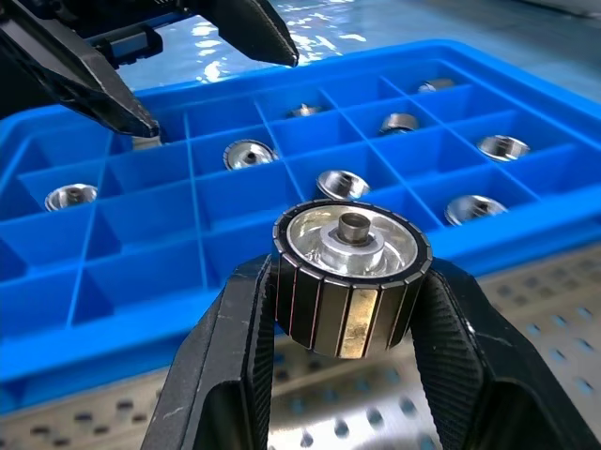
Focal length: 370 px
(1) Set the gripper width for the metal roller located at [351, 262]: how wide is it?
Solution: approx. 3.2 cm
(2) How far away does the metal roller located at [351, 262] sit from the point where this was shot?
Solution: approx. 8.0 cm
